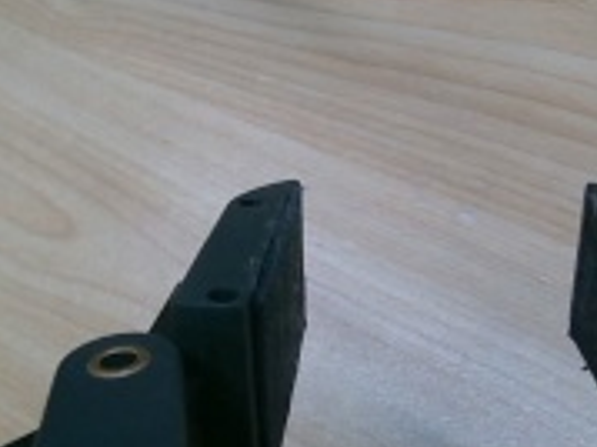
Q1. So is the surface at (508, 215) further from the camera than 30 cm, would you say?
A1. No.

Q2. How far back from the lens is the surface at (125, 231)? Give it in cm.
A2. 16.1 cm.

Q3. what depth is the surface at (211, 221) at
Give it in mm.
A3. 161 mm.

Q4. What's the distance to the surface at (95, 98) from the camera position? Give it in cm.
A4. 19.0 cm.

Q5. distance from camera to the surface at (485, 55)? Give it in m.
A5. 0.190 m.

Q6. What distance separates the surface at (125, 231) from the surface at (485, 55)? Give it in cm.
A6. 10.3 cm.

